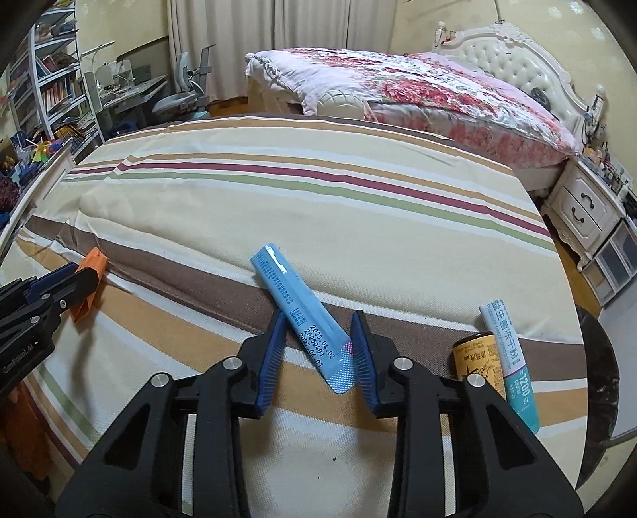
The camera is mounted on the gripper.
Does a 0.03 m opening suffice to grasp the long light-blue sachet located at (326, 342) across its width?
yes
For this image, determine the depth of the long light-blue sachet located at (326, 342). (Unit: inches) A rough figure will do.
4 in
